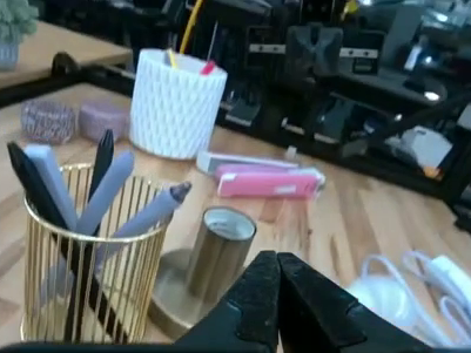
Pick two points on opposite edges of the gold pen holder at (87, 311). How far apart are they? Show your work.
True size ≈ 6.8 cm
Opposite edges: (25, 257), (157, 260)
Size in the image = √((157 - 25)² + (260 - 257)²) = 132 px
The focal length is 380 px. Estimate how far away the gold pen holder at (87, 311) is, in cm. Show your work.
Depth = focal length × true size / size in the image = 380 × 6.8 / 132 = 19.6 cm
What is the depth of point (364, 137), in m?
0.68
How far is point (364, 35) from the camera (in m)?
0.50
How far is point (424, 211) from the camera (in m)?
0.64
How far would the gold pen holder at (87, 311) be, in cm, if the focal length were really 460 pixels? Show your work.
Depth = focal length × true size / size in the image = 460 × 6.8 / 132 = 23.7 cm
